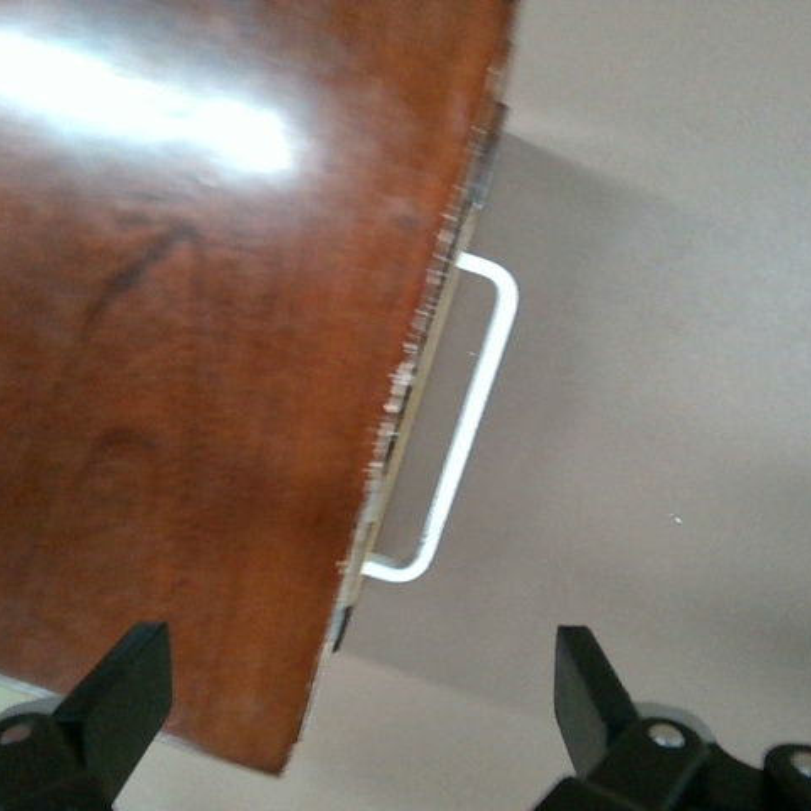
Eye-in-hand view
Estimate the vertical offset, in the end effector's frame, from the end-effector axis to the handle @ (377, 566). 3cm down
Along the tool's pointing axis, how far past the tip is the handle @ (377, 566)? Around 17cm
